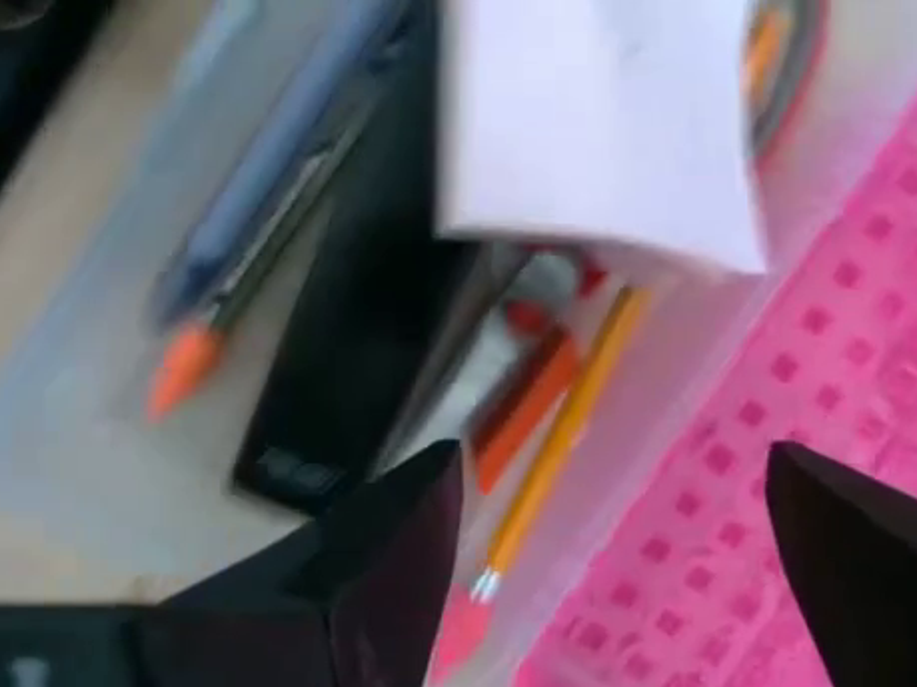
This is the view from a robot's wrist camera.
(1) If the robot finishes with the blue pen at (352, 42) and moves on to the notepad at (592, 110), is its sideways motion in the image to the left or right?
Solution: Right
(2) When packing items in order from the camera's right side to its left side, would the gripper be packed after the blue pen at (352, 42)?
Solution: No
